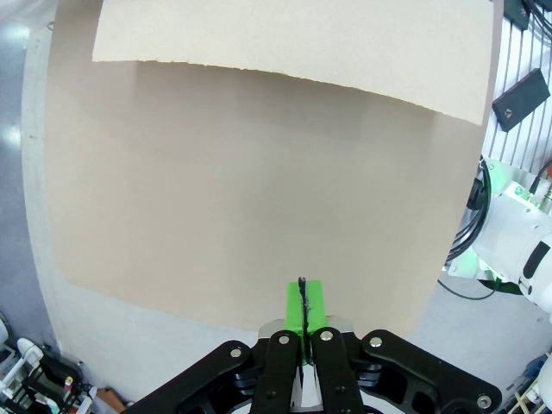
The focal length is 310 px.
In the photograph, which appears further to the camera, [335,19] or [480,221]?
[480,221]

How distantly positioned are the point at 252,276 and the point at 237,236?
61 mm

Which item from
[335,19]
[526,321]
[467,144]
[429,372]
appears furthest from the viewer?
[526,321]

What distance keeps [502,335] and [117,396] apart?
2.670 m

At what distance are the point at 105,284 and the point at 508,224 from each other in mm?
665

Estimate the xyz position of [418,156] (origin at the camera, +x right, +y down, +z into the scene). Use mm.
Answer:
(173, -64, 342)

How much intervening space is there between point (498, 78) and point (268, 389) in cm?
60.3

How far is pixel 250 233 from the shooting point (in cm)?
38.9

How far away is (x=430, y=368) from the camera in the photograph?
0.269 ft

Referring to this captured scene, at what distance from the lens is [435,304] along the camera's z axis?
1.204 meters

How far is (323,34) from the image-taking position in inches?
7.34

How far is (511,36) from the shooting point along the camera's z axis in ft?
1.268

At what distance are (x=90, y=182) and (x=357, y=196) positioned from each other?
0.354 meters

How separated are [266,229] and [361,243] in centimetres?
12.2

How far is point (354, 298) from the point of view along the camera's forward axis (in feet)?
1.362

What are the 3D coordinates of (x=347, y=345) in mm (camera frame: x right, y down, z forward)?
(27, 49, 104)

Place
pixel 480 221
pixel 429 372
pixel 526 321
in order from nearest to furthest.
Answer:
pixel 429 372 < pixel 480 221 < pixel 526 321

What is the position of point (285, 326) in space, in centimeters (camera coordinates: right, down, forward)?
(0.5, 4.6, 11.7)

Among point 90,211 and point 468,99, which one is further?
point 90,211

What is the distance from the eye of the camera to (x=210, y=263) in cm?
40.9

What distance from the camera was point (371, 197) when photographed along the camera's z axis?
363mm

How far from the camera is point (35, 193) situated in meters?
1.386

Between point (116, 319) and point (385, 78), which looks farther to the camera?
point (116, 319)
